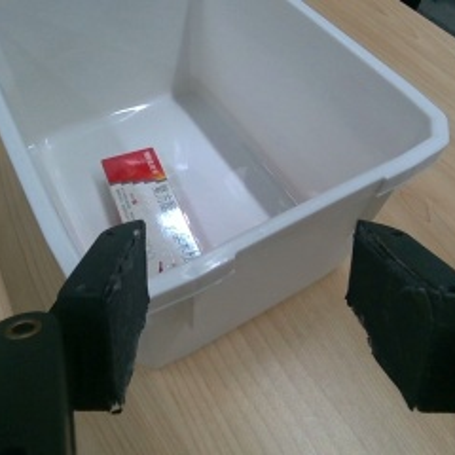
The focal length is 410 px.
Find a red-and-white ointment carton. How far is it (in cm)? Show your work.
Position in the image: (145, 200)
Edge pixels: (124, 220), (174, 197)
Apparent size = sqrt((174 - 124)^2 + (220 - 197)^2) = 55 px
Physical size ≈ 3.7 cm
Distance from the camera = focal length * physical size / apparent size = 410 * 3.7 / 55 = 27.6 cm
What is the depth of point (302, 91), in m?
0.27
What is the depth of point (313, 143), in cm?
27.6
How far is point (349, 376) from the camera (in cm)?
24.7
